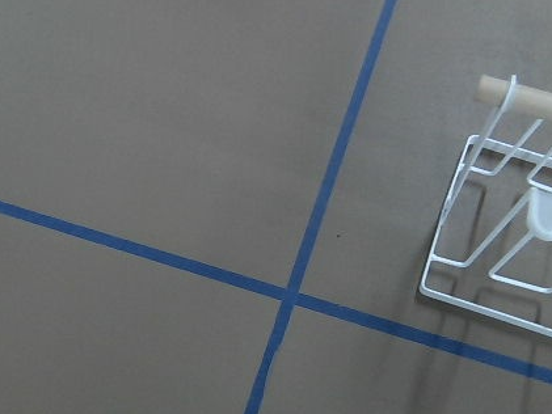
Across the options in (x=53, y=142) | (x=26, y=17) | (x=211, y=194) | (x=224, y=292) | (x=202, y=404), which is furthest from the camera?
(x=26, y=17)

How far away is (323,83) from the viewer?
0.519 meters

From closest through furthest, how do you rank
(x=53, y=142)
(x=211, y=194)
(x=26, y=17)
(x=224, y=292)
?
(x=224, y=292) → (x=211, y=194) → (x=53, y=142) → (x=26, y=17)

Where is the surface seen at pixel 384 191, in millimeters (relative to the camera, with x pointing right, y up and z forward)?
(85, 12, 478)

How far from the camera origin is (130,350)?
1.482 ft

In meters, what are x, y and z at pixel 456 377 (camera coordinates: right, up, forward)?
(0.127, -0.120, 0.423)

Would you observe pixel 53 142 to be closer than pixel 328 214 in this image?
No

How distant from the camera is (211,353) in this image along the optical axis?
44.5cm

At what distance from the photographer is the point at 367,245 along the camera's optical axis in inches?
18.26

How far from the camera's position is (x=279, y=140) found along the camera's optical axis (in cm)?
50.4

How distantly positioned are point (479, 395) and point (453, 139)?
0.197 meters

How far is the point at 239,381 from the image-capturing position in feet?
1.431

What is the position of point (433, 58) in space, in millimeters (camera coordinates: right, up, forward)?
(132, 125, 518)

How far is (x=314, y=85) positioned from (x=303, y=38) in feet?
0.161

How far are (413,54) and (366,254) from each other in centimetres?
18.3

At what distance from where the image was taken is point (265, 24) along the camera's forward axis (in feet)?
1.793

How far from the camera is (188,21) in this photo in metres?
0.556

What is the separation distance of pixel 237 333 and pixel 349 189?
14.3cm

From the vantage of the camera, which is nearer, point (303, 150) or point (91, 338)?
point (91, 338)

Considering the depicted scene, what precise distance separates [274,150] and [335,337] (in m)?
0.161

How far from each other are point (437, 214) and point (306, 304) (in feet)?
0.402

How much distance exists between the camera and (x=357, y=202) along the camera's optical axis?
477 mm
